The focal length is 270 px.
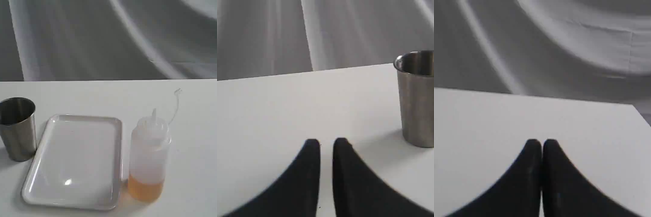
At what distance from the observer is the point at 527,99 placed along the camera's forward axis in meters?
0.705

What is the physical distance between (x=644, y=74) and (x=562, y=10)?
1.818ft

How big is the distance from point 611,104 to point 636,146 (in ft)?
0.636

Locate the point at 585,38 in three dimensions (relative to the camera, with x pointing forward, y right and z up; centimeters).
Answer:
(136.8, 21.7, 35.4)

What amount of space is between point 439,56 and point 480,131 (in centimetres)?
93.9

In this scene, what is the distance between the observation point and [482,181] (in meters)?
0.424

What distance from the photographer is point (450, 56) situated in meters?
1.345

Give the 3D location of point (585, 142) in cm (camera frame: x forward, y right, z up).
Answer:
(55.4, 8.6, -6.7)

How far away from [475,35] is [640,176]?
3.465ft

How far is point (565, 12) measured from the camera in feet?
4.297

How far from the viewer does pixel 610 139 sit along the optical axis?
0.575 meters

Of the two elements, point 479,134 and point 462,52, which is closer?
point 479,134

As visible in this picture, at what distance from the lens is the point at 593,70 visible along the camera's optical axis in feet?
4.693

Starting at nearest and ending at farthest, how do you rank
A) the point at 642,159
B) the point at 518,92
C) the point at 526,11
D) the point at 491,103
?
the point at 642,159 → the point at 491,103 → the point at 526,11 → the point at 518,92

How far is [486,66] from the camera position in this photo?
136.4cm

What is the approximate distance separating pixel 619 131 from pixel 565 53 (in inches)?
33.18

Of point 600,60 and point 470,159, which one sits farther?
point 600,60

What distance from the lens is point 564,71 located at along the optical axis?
1.421m

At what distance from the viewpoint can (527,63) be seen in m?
1.389

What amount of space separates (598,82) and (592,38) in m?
0.236

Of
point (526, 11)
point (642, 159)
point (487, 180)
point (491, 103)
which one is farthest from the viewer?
point (526, 11)

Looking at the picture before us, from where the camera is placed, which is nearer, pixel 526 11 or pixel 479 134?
pixel 479 134

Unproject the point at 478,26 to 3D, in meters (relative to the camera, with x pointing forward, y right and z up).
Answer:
(1.291, -0.307, 0.390)
